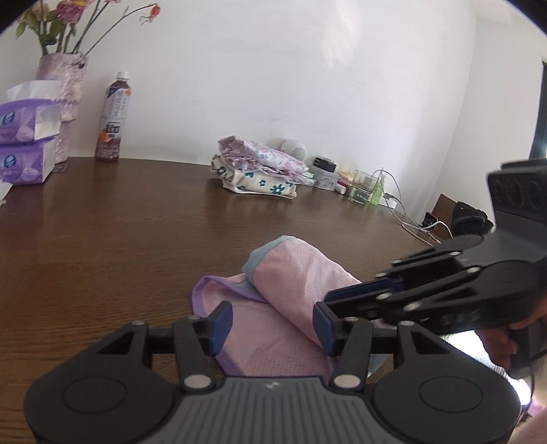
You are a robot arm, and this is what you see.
1. Give the 3D distance separating the point at (x=465, y=96) and the point at (x=491, y=261).
It comes to 1910 mm.
2. How far does the point at (x=377, y=255) lie from the point of view of this shot?
Somewhere near 445 mm.
3. Depth-wise, which is further back, the point at (x=186, y=202) or the point at (x=168, y=59)?
The point at (x=168, y=59) is deeper.
4. quick check: the point at (x=491, y=261) or the point at (x=364, y=56) closer to cam?
It's the point at (x=491, y=261).
5. Which of these is closer to the viewer: the point at (x=173, y=165) or the point at (x=465, y=96)?
The point at (x=173, y=165) is closest.
6. What's the straight distance from the point at (x=364, y=56) over to the point at (x=168, y=59)?
Roughly 703 mm in a straight line.
7. dist the point at (x=377, y=255) to the point at (x=186, y=202)?
Close to 349 mm.
